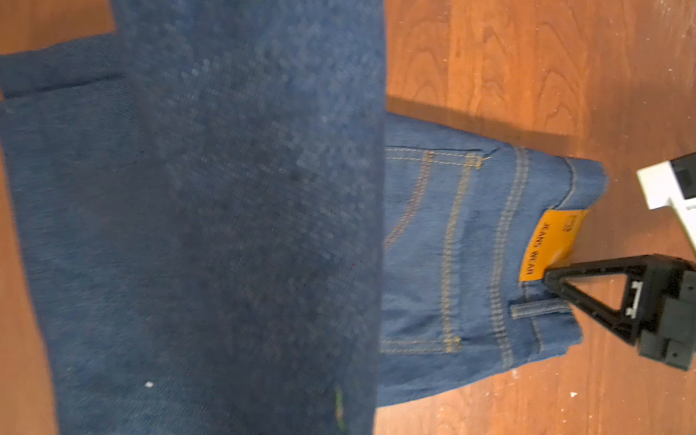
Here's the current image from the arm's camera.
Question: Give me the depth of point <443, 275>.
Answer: Approximately 29.0 centimeters

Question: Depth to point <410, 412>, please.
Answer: Approximately 31.0 centimeters

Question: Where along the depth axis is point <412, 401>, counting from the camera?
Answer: Approximately 31.0 centimeters

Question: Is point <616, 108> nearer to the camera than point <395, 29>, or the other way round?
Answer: Point <395, 29>

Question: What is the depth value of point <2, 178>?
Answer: Approximately 21.2 centimeters

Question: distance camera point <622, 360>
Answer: Approximately 39.3 centimeters

